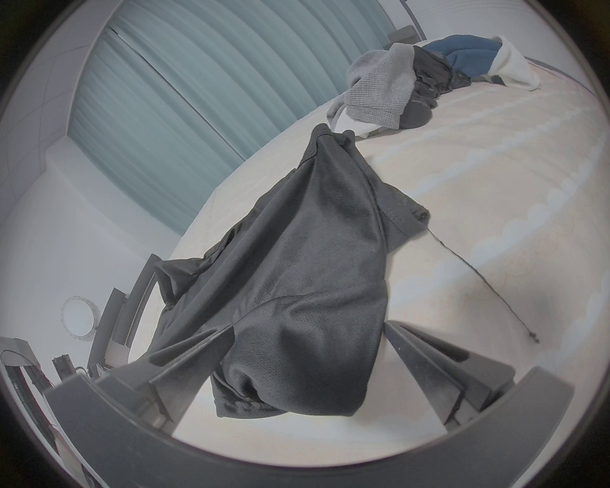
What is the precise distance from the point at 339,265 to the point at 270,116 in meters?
1.48

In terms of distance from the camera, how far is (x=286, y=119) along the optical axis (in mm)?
1146

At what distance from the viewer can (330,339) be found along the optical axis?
3.52 inches

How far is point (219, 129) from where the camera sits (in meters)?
1.16

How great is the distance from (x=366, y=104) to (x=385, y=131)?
5.2 cm

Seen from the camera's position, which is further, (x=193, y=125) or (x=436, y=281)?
(x=193, y=125)

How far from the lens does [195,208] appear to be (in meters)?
1.78

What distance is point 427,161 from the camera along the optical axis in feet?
0.42

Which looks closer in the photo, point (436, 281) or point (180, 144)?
point (436, 281)

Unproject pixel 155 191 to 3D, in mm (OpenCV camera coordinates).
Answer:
(-1826, -650, 1540)

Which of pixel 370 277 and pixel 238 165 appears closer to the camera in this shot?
pixel 370 277

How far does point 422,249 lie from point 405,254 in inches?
0.47

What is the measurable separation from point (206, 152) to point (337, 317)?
1785mm

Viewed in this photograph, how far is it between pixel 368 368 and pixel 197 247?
1.727 feet

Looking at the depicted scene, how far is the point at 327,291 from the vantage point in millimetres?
110

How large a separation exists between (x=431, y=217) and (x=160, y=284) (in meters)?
0.44

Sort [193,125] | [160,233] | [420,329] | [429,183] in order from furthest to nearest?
[160,233] → [193,125] → [429,183] → [420,329]

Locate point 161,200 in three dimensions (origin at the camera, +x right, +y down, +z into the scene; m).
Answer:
(-1.811, -0.560, 1.649)

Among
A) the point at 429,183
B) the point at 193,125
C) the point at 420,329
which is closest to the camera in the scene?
the point at 420,329

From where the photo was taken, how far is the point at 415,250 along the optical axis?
0.10 m

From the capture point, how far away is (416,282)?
0.287 feet

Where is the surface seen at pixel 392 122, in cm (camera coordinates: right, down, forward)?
(11.8, -16.3, 17.2)

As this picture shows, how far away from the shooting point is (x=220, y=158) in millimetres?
1358
